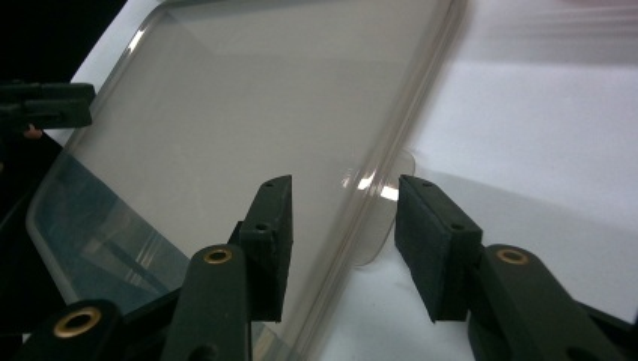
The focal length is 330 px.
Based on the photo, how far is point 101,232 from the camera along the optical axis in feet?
0.71

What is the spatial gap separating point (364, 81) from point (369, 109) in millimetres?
15

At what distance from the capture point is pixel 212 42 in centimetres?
23.7

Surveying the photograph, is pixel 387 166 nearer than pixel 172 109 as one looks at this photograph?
Yes

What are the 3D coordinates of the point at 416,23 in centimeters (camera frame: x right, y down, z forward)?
(4.3, -6.9, 14.2)

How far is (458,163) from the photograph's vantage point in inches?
4.29

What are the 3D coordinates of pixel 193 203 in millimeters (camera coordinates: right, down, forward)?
(-67, 12, 175)

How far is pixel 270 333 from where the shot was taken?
12.0 cm

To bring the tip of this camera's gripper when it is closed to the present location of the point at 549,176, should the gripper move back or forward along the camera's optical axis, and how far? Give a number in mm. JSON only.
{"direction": "back", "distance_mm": 19}

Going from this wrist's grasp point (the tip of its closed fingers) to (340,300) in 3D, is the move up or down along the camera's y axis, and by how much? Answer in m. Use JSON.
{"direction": "down", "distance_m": 0.032}

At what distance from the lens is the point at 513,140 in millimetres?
102

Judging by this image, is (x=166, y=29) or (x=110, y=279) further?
(x=166, y=29)

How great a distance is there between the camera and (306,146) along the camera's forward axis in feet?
0.48

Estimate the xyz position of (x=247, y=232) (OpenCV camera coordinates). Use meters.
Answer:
(-0.015, 0.011, 0.071)

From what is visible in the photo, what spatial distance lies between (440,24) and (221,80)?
13.5 centimetres

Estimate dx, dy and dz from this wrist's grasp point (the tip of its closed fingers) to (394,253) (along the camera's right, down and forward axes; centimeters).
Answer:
(1.7, 1.6, -0.4)

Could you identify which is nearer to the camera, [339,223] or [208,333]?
[208,333]

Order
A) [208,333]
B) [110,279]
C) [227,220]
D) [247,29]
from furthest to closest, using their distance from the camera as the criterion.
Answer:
[247,29] → [110,279] → [227,220] → [208,333]

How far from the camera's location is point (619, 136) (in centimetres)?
8.9

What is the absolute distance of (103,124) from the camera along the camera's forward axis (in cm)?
28.8

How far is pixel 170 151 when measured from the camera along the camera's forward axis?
0.21 m

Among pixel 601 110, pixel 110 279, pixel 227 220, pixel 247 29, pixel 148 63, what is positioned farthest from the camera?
pixel 148 63

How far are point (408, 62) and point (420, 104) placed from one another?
0.074 ft

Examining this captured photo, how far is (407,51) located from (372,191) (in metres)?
0.06

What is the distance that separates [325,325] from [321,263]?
0.02m

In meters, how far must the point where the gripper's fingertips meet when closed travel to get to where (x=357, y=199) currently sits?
0.01

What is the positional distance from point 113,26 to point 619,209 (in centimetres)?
49.7
